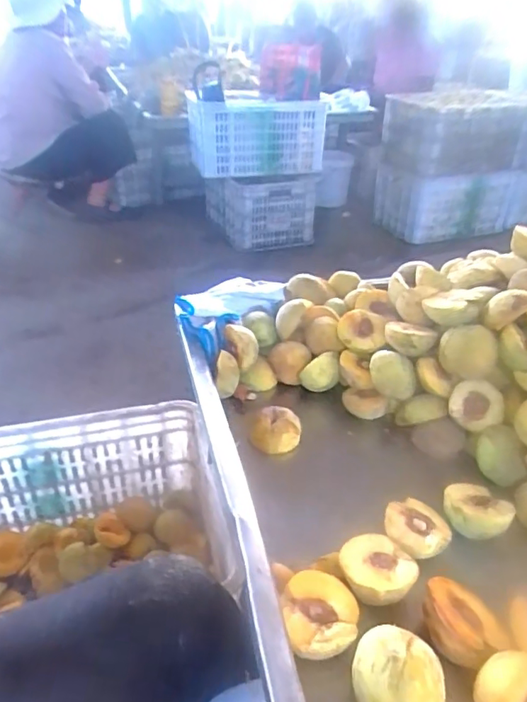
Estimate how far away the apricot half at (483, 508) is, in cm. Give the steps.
Edges: (443, 510), (515, 510)
Actual size ≈ 7.0 cm
Size in pixels = 515 − 443 = 72 px
Focal length ≈ 520 px
Distance from the camera = focal length × actual size / size in pixels = 520 × 7.0 / 72 = 50.6 cm
